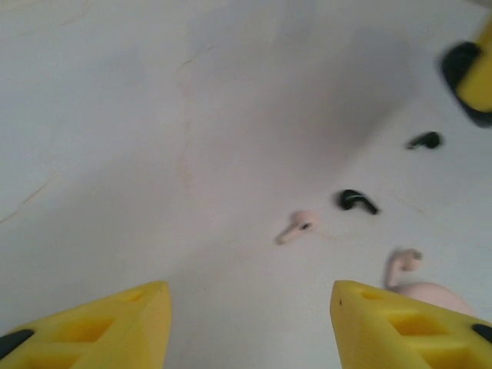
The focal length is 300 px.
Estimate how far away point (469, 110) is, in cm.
14.9
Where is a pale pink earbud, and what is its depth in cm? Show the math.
Location: (306, 221)
Endpoints: (280, 233), (317, 214)
Size in pixels = √((317 − 280)² + (233 − 214)²) = 42 px
Physical size ≈ 3.2 cm
Distance from the camera = focal length × physical size / size in pixels = 300 × 3.2 / 42 = 22.9 cm
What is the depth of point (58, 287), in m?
0.189
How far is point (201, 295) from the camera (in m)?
0.193
